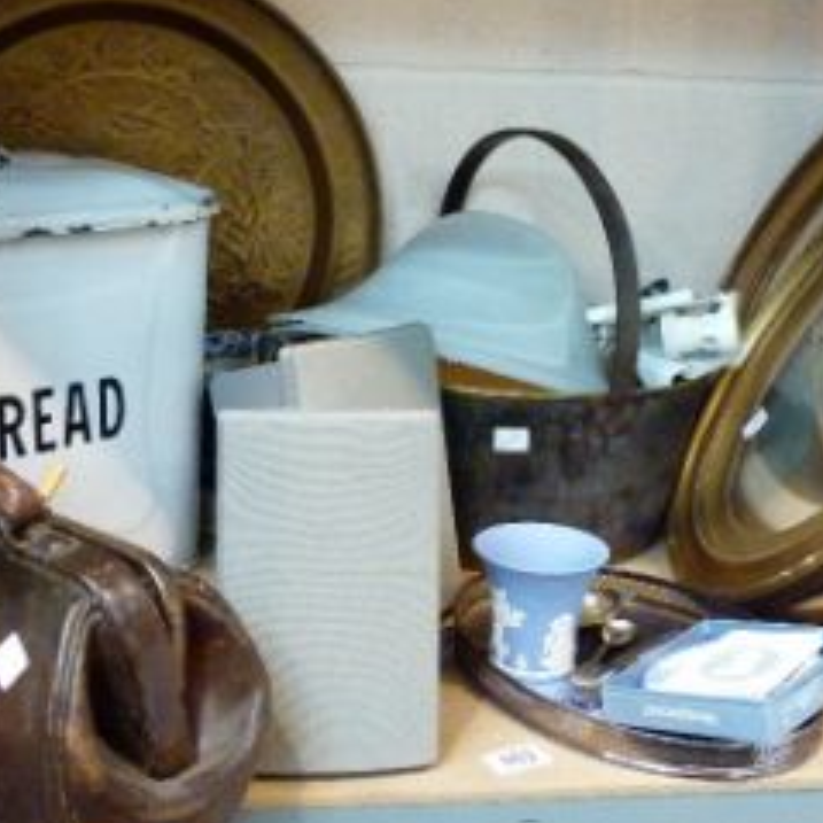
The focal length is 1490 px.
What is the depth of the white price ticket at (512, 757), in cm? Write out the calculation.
Opposite edges: (486, 768), (548, 750)
Real span ≈ 3.5 cm
Span in the image = √((548 - 486)² + (768 - 750)²) = 65 px
Distance from the camera = focal length × real span / span in the image = 1490 × 3.5 / 65 = 80.2 cm
